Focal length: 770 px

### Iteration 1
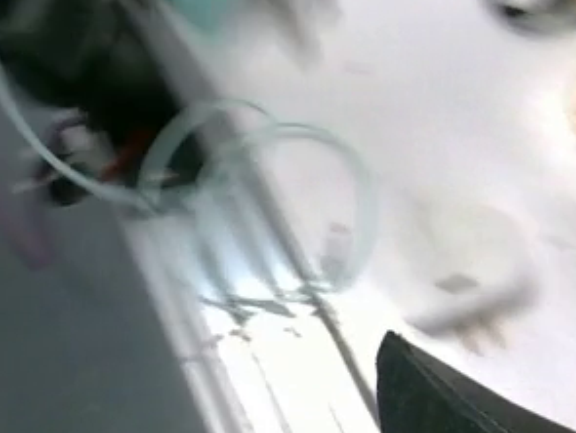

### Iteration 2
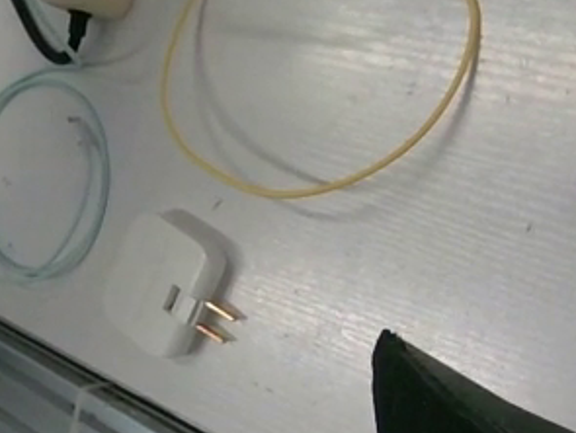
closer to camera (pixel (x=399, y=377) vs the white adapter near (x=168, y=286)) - pixel (x=399, y=377)
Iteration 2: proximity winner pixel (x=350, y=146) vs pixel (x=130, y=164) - pixel (x=350, y=146)
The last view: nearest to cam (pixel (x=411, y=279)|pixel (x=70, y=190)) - pixel (x=411, y=279)
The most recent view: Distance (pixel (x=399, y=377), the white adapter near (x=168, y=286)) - 25.2 cm
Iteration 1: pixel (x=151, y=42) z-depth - 58.8 cm
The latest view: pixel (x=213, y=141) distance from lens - 38.1 cm
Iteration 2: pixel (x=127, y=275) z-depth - 38.9 cm
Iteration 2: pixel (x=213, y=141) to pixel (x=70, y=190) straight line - 10.4 cm
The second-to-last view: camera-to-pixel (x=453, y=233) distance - 40.8 cm
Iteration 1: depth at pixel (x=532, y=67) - 43.9 cm
